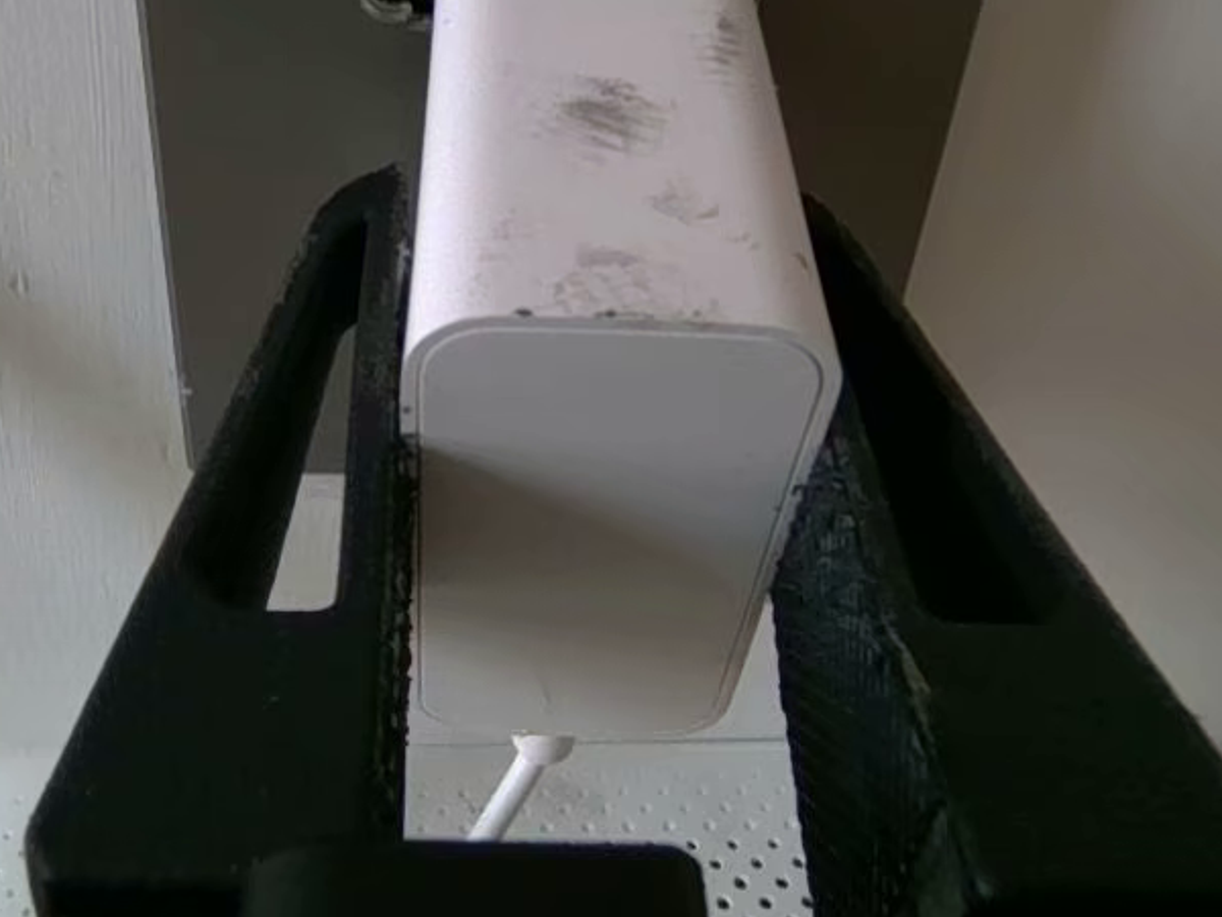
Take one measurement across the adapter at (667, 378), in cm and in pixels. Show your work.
Physical size: about 3.1 cm
Edges: (402, 378), (840, 378)
Size in the image = 840 - 402 = 438 px
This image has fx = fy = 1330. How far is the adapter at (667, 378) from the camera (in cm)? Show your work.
Distance from the camera = focal length * physical size / size in the image = 1330 * 3.1 / 438 = 9.4 cm
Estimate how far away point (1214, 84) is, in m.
0.154
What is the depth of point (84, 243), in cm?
16.0
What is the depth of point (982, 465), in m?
0.091
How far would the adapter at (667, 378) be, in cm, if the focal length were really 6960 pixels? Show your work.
Distance from the camera = focal length * physical size / size in the image = 6960 * 3.1 / 438 = 49.3 cm
